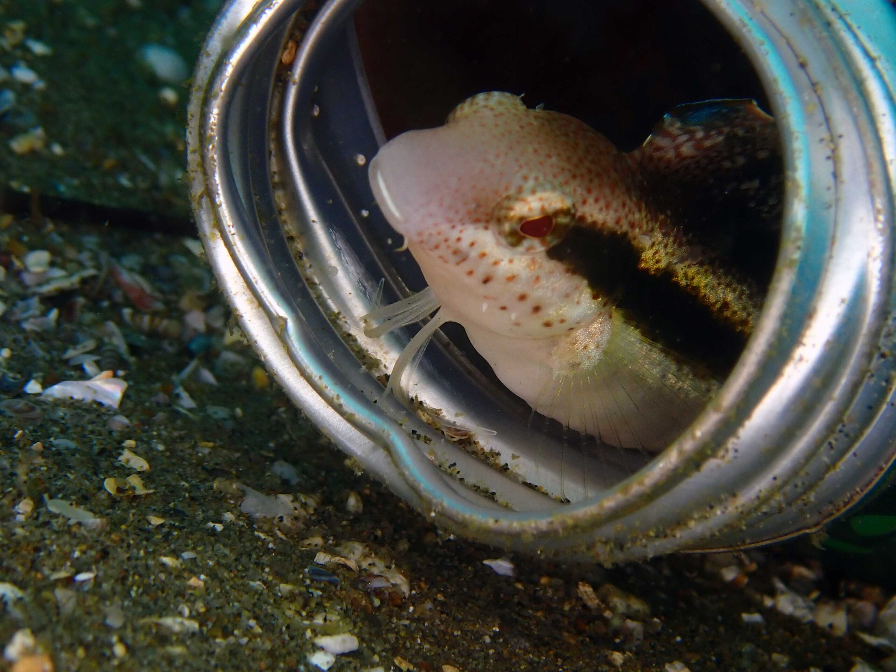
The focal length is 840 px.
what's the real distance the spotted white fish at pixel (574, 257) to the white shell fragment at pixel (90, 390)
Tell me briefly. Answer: Around 3.4cm.
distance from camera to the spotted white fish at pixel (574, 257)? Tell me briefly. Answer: Roughly 5.1cm from the viewpoint.
